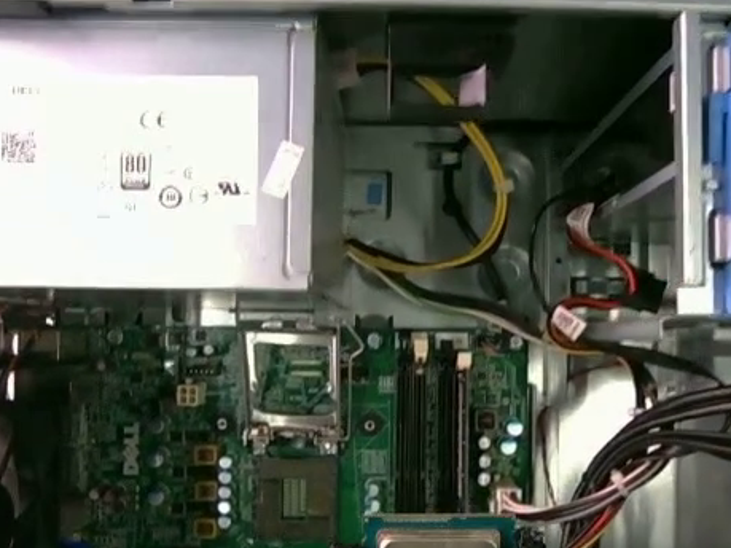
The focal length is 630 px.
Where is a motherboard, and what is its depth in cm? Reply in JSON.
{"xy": [231, 450], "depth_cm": 31.8}
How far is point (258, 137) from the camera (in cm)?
18.2
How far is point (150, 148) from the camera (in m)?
0.181
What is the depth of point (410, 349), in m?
0.312
